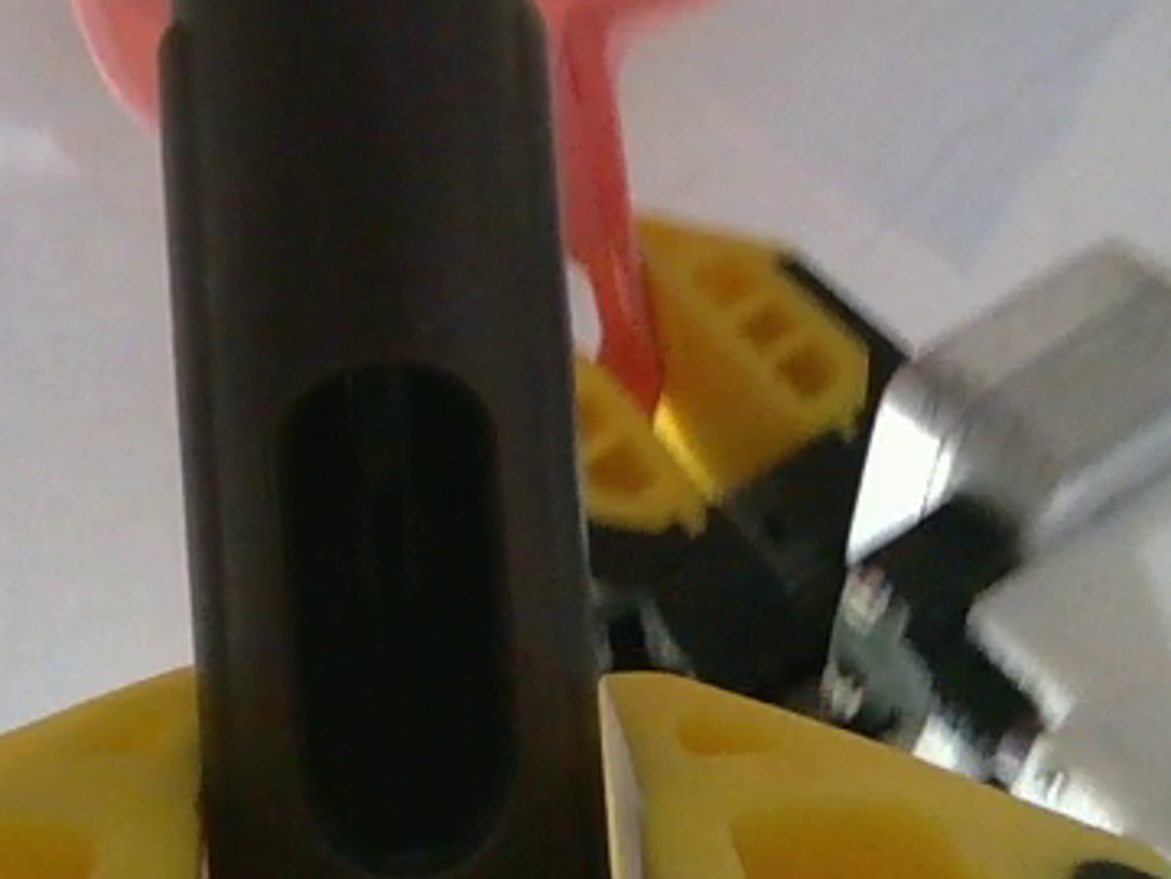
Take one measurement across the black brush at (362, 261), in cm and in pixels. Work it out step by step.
Real size ≈ 2.3 cm
Endpoints: (169, 273), (559, 249)
Apparent size = √((559 - 169)² + (273 - 249)²) = 391 px
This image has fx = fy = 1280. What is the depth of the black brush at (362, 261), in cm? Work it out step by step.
Distance = focal length · real size / apparent size = 1280 · 2.3 / 391 = 7.5 cm
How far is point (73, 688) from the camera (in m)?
0.30
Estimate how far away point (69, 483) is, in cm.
25.8
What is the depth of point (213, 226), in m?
0.07
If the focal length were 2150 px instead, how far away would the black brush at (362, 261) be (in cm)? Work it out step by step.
Distance = focal length · real size / apparent size = 2150 · 2.3 / 391 = 12.6 cm
